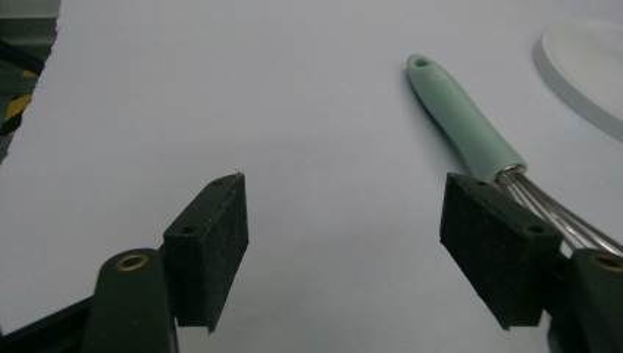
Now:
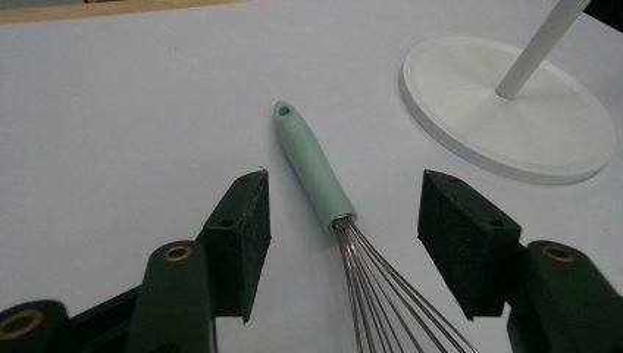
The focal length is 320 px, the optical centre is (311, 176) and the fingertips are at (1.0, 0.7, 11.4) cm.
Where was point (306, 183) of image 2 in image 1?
[457, 133]
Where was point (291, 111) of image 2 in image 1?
[430, 63]
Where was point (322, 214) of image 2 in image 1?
[480, 166]
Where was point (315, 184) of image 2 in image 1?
[470, 134]
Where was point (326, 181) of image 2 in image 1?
[485, 131]
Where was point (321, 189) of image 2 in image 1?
[478, 138]
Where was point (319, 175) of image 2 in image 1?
[475, 125]
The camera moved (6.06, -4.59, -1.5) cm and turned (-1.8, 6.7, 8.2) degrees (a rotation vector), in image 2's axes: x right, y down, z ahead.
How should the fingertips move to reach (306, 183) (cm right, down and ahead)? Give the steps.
Same point in image 1: (457, 133)
Lens distortion: small
Corrected for the turn = (457, 133) rotated by (1.8, -6.7, -8.2) degrees = (407, 108)
Disparity in x = 407 - 306 = 101 px
Pixels from centre = 407 - 311 = 96 px
Depth = (focal length · move right - pixels from centre · move ahead) / disparity = (320 · 6.06 - 96 · (-1.5)) / 101 = (1939.2 - (-144)) / 101 = 2083.2 / 101 = 20.6 cm
Right of the camera = (x - centre x) · depth / focal length = (306 - 311) · 20.6 / 320 = -0.3 cm
Down from the camera = (y - centre y) · depth / focal length = (183 - 176) · 20.6 / 320 = 0.5 cm
Offset = (right, down, depth) - fingertips = (-0.3, 0.5, 20.6) - (1.0, 0.7, 11.4) = (-1.3, -0.2, 9.2) cm
Between the fingers? no
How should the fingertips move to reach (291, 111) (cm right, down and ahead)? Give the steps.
Same point in image 1: (430, 63)
Lens distortion: small
Corrected for the turn = (430, 63) rotated by (1.8, -6.7, -8.2) degrees = (373, 43)
Disparity in x = 373 - 291 = 82 px
Pixels from centre = 373 - 311 = 62 px
Depth = (focal length · move right - pixels from centre · move ahead) / disparity = (320 · 6.06 - 62 · (-1.5)) / 82 = (1939.2 - (-93)) / 82 = 2032.2 / 82 = 24.8 cm
Right of the camera = (x - centre x) · depth / focal length = (291 - 311) · 24.8 / 320 = -1.6 cm
Down from the camera = (y - centre y) · depth / focal length = (111 - 176) · 24.8 / 320 = -5.0 cm
Offset = (right, down, depth) - fingertips = (-1.6, -5.0, 24.8) - (1.0, 0.7, 11.4) = (-2.6, -5.7, 13.4) cm
Between the fingers? no
